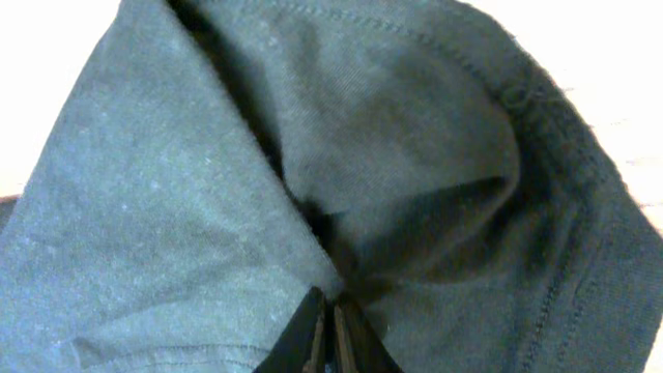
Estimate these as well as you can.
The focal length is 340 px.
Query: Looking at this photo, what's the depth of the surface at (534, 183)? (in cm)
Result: About 9.4cm.
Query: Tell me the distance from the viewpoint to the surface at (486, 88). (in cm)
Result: About 9.4cm from the camera.
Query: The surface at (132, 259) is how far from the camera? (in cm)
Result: 13.9cm.
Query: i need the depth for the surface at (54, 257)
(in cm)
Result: 15.6cm from the camera.
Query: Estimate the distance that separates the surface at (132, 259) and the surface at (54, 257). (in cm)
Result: It comes to 5.0cm.
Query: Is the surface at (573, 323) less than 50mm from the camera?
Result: No.
